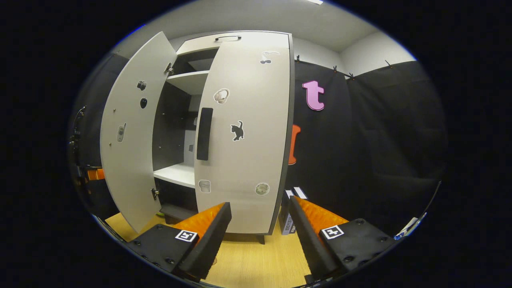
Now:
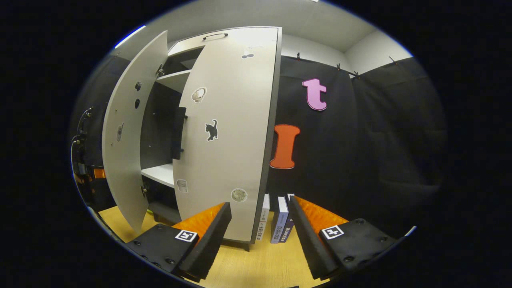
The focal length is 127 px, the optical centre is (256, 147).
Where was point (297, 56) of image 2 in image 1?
[296, 58]
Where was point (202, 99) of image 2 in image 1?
[226, 100]
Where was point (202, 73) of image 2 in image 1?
[221, 74]
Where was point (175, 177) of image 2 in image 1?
[197, 178]
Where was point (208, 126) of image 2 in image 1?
[233, 127]
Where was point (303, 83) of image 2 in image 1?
[303, 85]
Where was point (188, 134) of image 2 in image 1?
[213, 134]
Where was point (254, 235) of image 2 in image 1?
[272, 226]
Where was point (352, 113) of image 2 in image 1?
[347, 112]
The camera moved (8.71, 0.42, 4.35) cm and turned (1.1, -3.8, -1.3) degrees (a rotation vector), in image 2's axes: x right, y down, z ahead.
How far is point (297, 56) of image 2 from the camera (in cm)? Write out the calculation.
Same point in image 1: (296, 58)
Lens distortion: too large to triangulate
Depth ≈ 76.7 cm
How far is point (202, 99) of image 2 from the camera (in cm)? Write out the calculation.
Same point in image 1: (226, 100)
Lens distortion: too large to triangulate
Depth ≈ 31.6 cm
